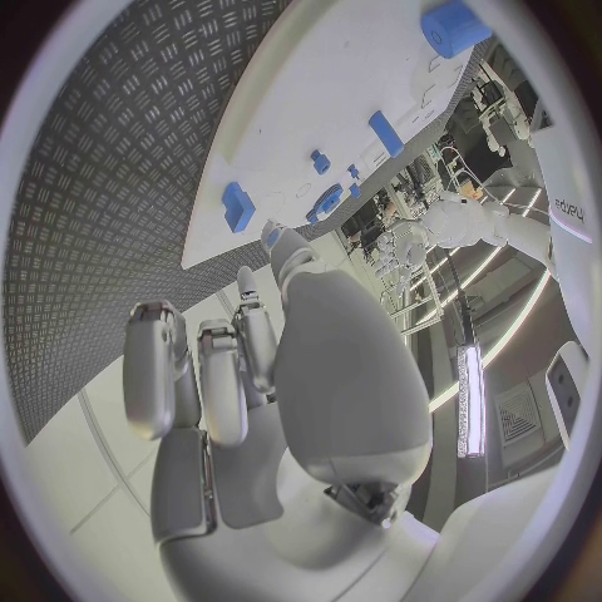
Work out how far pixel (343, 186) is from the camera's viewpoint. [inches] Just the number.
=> 11.6
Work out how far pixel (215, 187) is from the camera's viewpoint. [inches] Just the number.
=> 4.1
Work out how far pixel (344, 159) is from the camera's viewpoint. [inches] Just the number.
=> 7.5
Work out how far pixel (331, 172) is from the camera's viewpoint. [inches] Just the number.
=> 8.2
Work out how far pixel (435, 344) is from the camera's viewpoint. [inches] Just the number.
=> 89.1
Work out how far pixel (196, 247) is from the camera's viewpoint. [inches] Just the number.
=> 5.8
